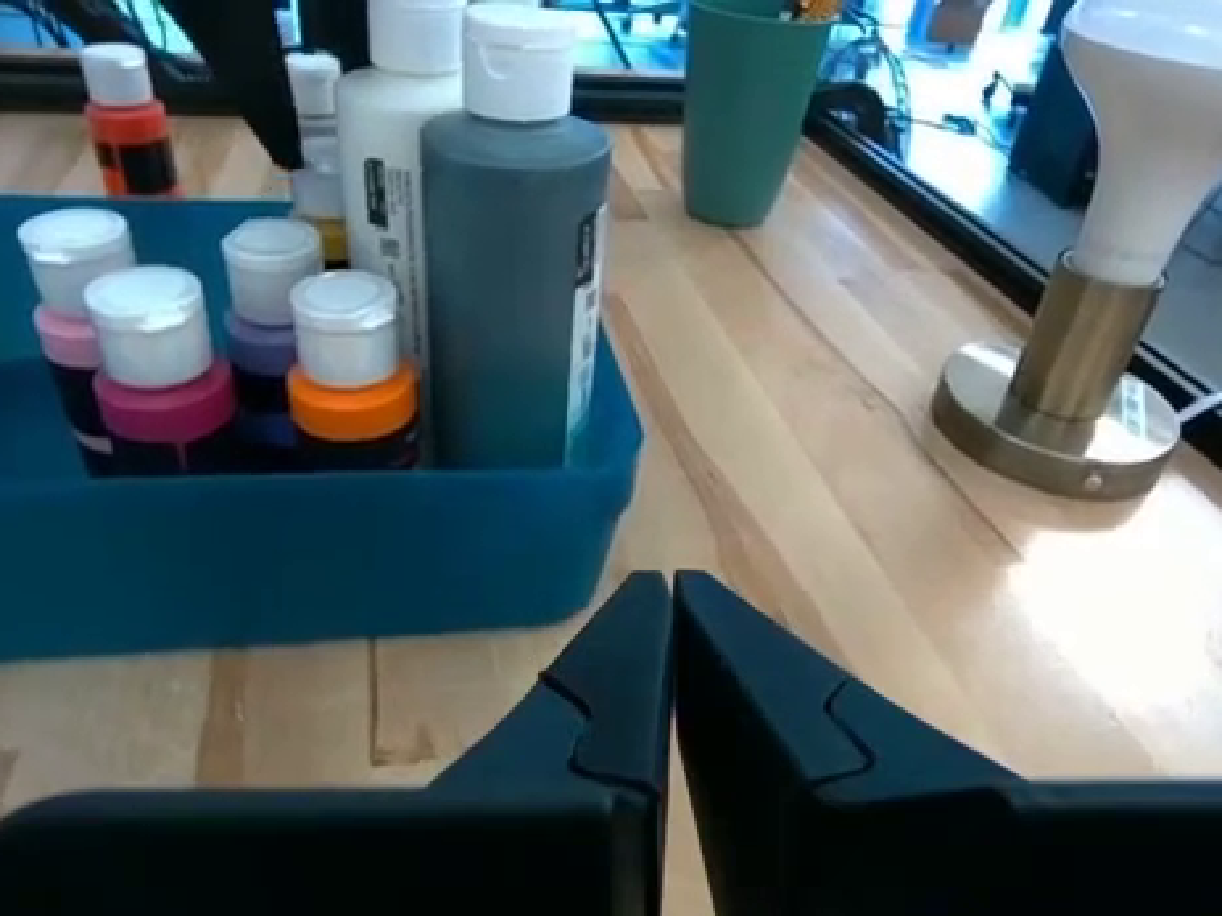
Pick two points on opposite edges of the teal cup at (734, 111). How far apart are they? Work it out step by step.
True size ≈ 7.0 cm
Edge pixels: (685, 108), (803, 117)
Size in pixels = √((803 − 685)² + (117 − 108)²) = 118 px
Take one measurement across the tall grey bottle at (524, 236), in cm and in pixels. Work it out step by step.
True size ≈ 4.6 cm
Edge pixels: (426, 236), (603, 236)
Size in pixels = 603 − 426 = 177 px
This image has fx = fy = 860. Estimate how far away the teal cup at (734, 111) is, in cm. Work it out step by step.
Depth = focal length × true size ÷ size in pixels = 860 × 7.0 ÷ 118 = 51.0 cm
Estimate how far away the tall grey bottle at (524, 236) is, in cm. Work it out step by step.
Depth = focal length × true size ÷ size in pixels = 860 × 4.6 ÷ 177 = 22.4 cm
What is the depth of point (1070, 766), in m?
0.243
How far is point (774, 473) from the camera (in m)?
0.343
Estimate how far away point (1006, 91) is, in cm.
423.8
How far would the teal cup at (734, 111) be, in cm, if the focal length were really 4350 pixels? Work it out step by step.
Depth = focal length × true size ÷ size in pixels = 4350 × 7.0 ÷ 118 = 258.1 cm
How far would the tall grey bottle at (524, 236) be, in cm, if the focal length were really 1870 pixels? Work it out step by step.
Depth = focal length × true size ÷ size in pixels = 1870 × 4.6 ÷ 177 = 48.6 cm
